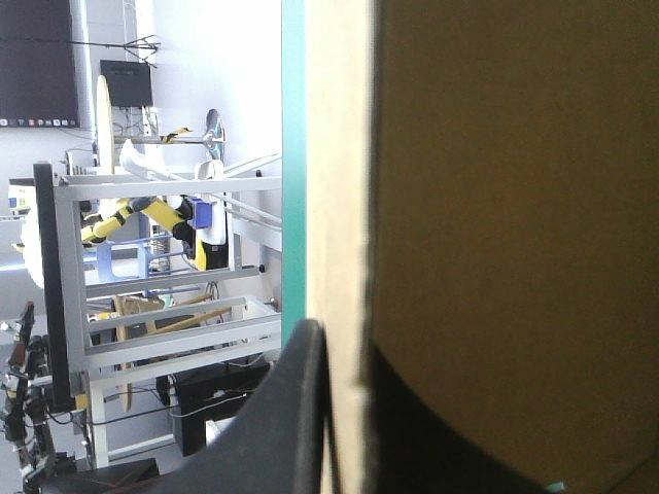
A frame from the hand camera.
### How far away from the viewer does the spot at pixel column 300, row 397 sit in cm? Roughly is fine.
About 8cm

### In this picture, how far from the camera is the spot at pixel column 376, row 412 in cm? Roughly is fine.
About 8cm

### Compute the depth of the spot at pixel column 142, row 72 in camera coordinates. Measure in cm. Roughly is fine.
About 432cm

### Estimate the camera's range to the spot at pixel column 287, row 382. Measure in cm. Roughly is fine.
About 9cm

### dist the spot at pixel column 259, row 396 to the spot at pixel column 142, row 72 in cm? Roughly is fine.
About 468cm

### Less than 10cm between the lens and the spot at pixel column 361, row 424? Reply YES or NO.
YES

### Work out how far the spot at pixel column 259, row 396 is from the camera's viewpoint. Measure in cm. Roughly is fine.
About 8cm

